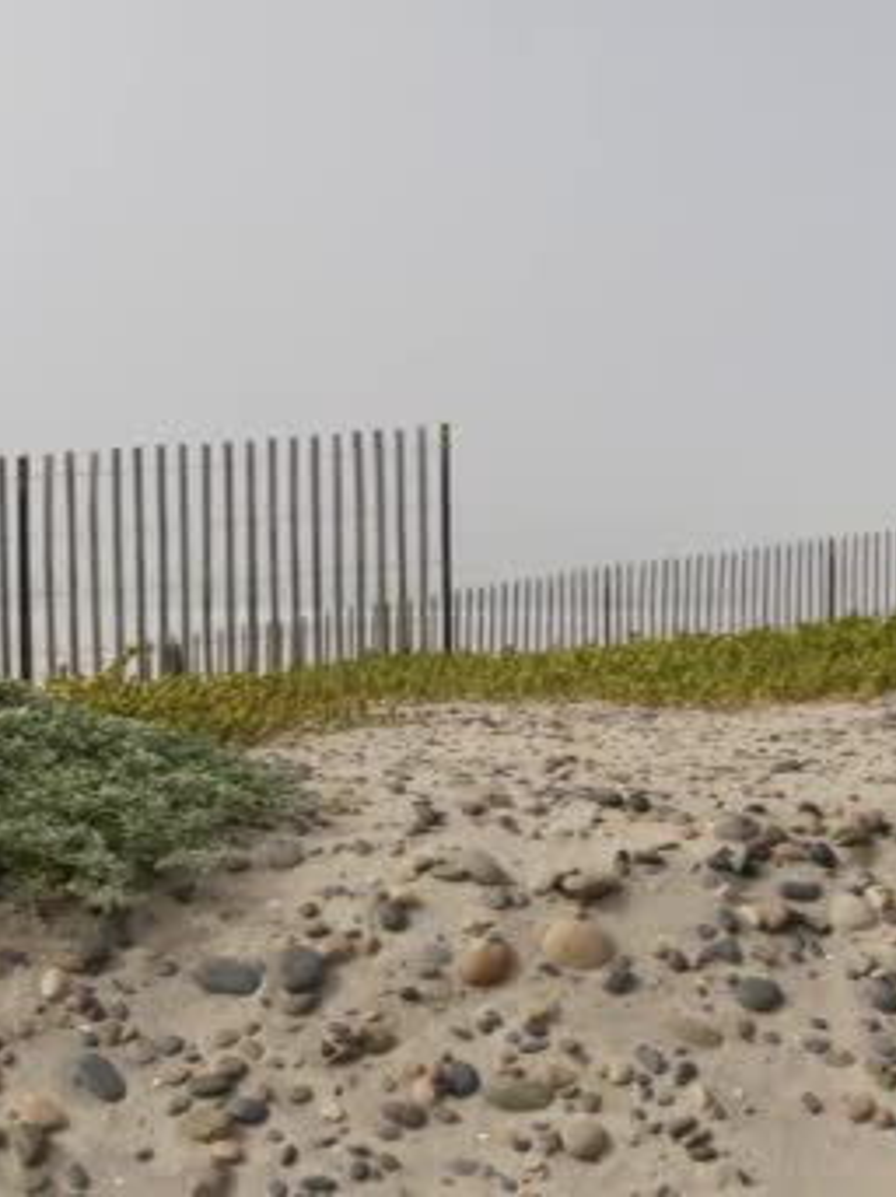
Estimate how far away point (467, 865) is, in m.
6.250
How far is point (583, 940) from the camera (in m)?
5.816
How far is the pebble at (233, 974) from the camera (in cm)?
570.7
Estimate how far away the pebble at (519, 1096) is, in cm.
524.2
